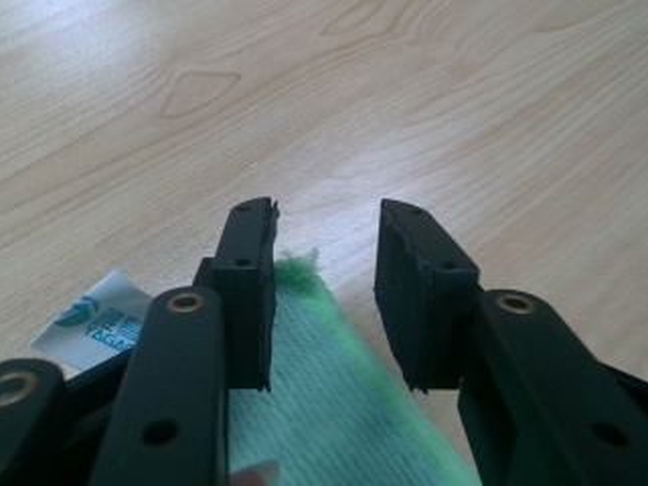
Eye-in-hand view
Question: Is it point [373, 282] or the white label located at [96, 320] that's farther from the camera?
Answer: point [373, 282]

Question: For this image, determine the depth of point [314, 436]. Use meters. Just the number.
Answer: 0.104

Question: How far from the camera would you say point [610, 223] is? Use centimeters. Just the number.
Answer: 15.0

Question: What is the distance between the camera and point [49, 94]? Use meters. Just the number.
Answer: 0.136

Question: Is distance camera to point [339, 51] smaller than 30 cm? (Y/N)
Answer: Y.

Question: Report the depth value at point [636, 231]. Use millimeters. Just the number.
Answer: 151

